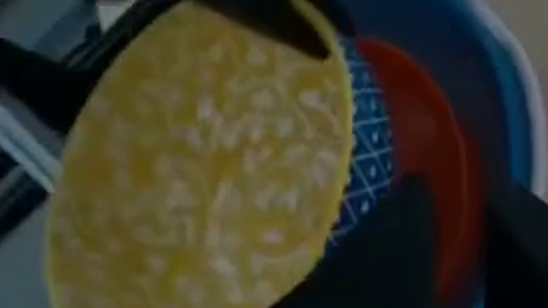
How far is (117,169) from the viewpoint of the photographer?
0.771 ft

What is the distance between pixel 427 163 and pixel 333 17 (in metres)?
0.060

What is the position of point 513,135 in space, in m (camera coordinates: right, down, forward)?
(0.081, -0.006, 0.210)

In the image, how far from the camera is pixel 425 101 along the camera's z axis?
22.8 cm

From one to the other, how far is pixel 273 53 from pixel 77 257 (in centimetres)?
9.1

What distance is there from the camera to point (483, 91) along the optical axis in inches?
8.67

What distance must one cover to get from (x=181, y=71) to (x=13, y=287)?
35.1 cm

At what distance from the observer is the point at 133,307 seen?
22.4 cm

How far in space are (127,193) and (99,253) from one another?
0.82 inches

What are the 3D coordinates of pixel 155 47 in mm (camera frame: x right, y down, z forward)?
(-40, -37, 230)

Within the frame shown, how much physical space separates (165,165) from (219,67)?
39 mm

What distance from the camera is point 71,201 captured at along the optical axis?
0.232 metres

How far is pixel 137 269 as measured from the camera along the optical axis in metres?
0.229

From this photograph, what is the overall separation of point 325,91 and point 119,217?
0.272ft

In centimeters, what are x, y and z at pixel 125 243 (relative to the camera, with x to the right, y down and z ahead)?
(-4.8, 2.9, 23.1)

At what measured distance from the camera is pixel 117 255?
229 mm

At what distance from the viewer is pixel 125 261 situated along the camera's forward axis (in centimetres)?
22.9

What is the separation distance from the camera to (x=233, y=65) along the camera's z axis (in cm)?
22.3
